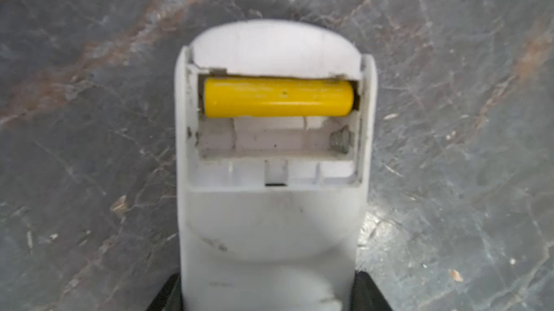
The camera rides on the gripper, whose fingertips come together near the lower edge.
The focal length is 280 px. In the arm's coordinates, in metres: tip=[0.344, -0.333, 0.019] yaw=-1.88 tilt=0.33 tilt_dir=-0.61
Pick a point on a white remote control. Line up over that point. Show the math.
White remote control: pixel (269, 229)
Going straight down, the gripper lands at: (263, 294)
Gap right in the image ≈ 0.000 m
Gap up in the image ≈ 0.027 m
Image right, in the arm's axes = (cos(yaw), sin(yaw)) = (cos(-1.88), sin(-1.88)) = (-0.304, -0.953)
Image up, in the arm's axes = (-sin(yaw), cos(yaw)) = (0.953, -0.304)
Move = gap right · image right + gap up · image up = 0.000 · (-0.304, -0.953) + 0.027 · (0.953, -0.304) = (0.026, -0.008) m
Target = tip + move = (0.344, -0.333) + (0.026, -0.008) = (0.370, -0.341) m
Distance to move = √(0.026² + (-0.008)²) = 0.027 m
Lined up to begin with (within 0.02 m)? 0.027 ≥ 0.02, so no
